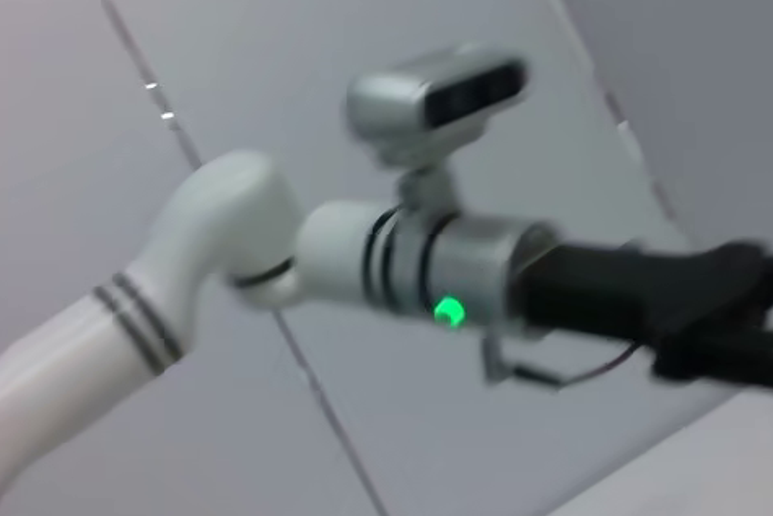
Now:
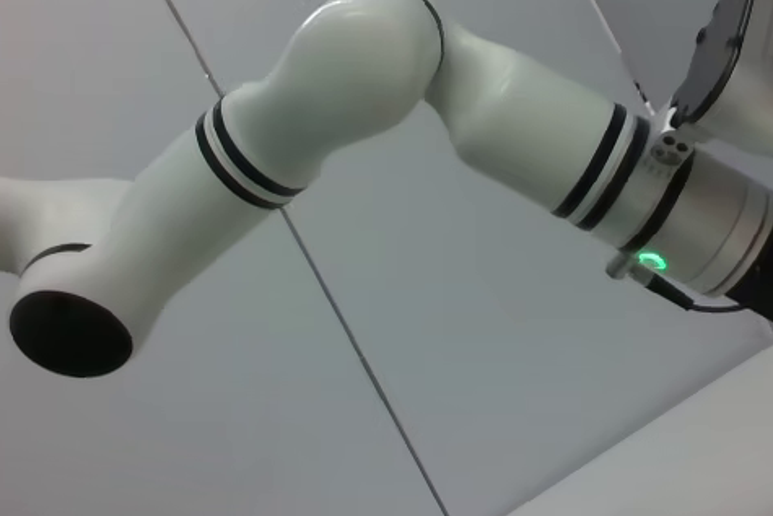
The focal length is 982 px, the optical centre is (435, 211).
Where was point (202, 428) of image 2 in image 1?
[145, 472]
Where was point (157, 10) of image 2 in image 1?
[102, 22]
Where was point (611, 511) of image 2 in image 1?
out of view
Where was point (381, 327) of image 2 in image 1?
[340, 363]
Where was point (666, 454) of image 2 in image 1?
[640, 503]
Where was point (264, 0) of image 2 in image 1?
[219, 12]
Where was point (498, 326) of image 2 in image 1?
[465, 361]
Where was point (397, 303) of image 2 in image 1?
[358, 336]
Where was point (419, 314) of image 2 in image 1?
[381, 349]
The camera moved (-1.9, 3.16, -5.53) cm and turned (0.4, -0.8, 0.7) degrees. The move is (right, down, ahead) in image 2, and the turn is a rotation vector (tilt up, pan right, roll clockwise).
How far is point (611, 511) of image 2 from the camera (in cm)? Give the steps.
In image 1: out of view, so can't triangulate
Estimated depth: about 82.8 cm
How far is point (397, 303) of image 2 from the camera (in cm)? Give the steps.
In image 1: (358, 336)
Lens distortion: small
Corrected for the turn = (358, 336) rotated by (-0.4, 0.8, -0.7) degrees = (373, 344)
Parallax in y = 344 - 303 = 41 px
Pixels from centre = 344 - 211 = 133 px
Depth = (focal length * move down - pixels from centre * move ahead) / parallax = (982 * 3.16 - 133 * (-5.53)) / 41 = (3103.12 - (-735.49)) / 41 = 3838.61 / 41 = 93.6 cm
